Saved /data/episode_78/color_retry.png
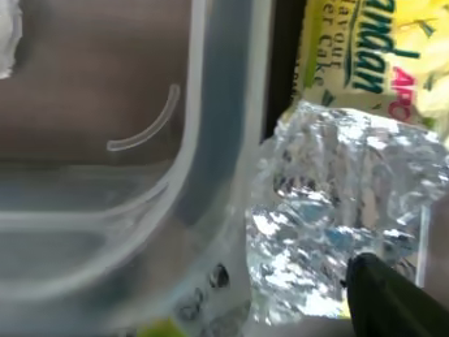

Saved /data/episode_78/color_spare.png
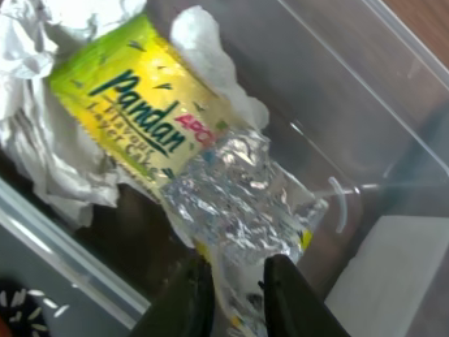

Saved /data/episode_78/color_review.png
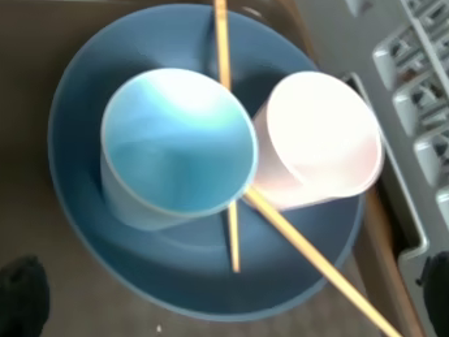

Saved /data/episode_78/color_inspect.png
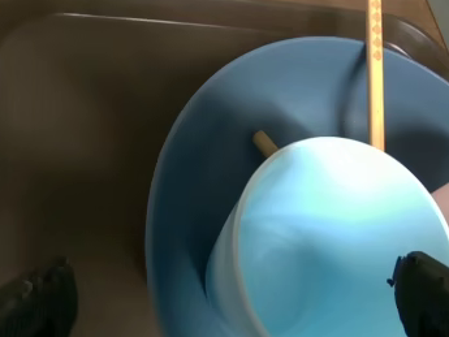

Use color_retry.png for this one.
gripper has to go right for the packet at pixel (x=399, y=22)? Yes
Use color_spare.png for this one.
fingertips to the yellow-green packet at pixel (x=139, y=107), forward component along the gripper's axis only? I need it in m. 0.095
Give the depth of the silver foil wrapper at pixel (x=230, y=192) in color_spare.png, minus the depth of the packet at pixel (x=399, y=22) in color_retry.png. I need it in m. 0.041
